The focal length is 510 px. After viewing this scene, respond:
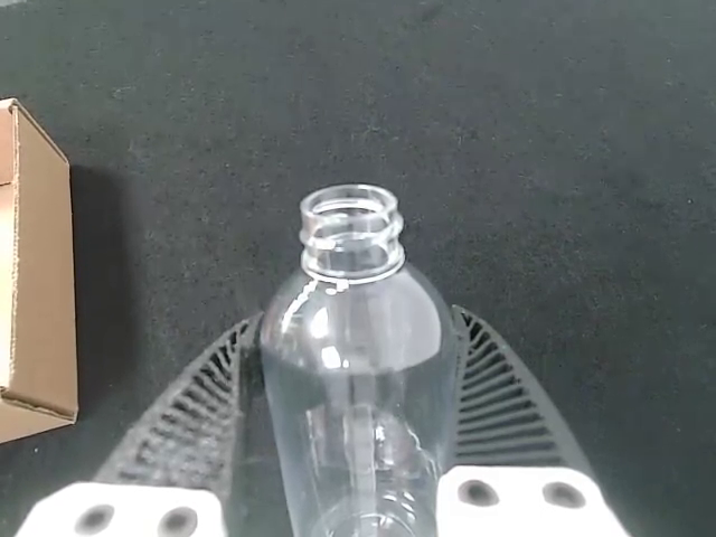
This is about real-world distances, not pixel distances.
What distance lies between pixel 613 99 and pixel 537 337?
15.0 centimetres

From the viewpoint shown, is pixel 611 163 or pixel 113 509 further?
pixel 611 163

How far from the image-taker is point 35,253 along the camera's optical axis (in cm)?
22.7

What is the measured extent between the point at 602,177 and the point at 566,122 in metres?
0.04

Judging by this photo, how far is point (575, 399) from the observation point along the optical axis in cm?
21.6

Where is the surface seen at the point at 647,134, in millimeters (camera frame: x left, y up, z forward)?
(-156, 68, 272)

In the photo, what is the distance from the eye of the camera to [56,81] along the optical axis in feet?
1.10

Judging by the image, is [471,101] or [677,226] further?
[471,101]

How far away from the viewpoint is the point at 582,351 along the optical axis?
8.84 inches

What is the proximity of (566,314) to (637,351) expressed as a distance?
32 mm

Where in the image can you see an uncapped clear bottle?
(352, 337)

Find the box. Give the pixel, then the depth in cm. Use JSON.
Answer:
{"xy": [34, 280], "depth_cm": 22.0}

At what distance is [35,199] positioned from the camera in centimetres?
24.2

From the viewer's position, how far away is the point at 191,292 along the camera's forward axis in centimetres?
25.6

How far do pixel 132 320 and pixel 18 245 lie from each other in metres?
0.06

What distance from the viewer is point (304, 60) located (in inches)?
12.68

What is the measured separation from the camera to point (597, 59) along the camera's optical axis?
0.30m

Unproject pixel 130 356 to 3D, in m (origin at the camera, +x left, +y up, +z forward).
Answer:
(0.107, -0.045, 0.244)

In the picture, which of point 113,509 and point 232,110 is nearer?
point 113,509
